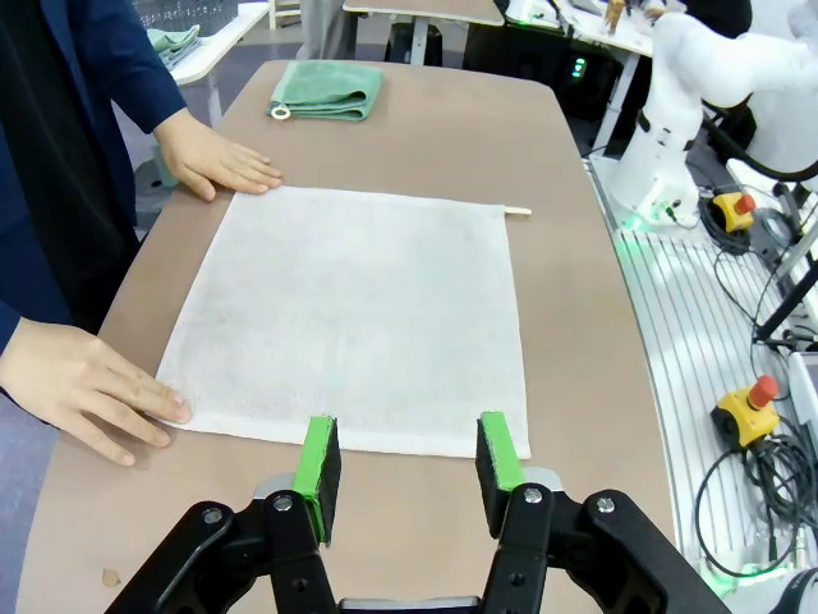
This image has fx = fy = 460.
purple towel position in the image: Not in the image.
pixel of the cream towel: (358, 307)
